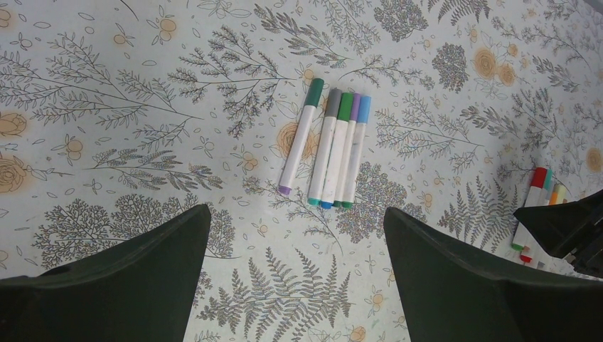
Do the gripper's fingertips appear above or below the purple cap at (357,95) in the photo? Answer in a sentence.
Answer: The gripper's fingertips appear below the purple cap at (357,95) in the photo.
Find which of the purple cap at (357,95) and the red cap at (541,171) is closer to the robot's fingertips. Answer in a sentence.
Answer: Closest is the purple cap.
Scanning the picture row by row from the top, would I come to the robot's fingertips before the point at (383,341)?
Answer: Yes.
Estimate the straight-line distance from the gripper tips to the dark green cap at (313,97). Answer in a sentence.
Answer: I'd put it at 188 mm.
